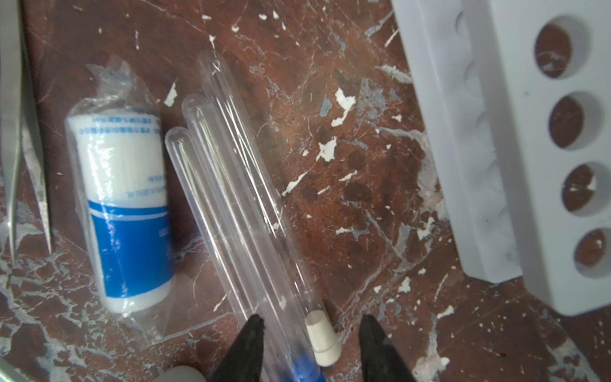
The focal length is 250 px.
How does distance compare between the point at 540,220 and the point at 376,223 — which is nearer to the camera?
the point at 540,220

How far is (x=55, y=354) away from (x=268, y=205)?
15.5 cm

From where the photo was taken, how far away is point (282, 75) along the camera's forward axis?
0.406 feet

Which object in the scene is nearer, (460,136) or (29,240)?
(460,136)

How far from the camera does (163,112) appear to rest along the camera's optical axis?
0.129 m

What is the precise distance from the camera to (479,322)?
0.145 m

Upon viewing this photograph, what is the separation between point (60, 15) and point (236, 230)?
130 mm

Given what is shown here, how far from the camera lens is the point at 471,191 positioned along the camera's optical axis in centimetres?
11.7

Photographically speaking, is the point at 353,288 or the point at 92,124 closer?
the point at 92,124

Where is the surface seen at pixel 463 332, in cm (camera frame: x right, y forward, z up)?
(9.0, 14.6, -7.5)

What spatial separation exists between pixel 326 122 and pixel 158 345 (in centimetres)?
15.4

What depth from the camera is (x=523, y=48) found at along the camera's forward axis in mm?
74

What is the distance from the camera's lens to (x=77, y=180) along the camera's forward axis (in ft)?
0.380

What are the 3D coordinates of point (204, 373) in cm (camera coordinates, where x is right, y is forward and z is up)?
(-6.0, 15.5, -10.1)

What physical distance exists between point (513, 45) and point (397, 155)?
0.204 feet

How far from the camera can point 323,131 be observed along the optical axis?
128mm

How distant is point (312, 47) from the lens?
121mm

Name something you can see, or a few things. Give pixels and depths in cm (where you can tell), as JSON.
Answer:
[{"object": "metal tweezers", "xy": [17, 111], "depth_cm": 12.4}, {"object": "white six-hole plastic rack", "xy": [564, 122]}]
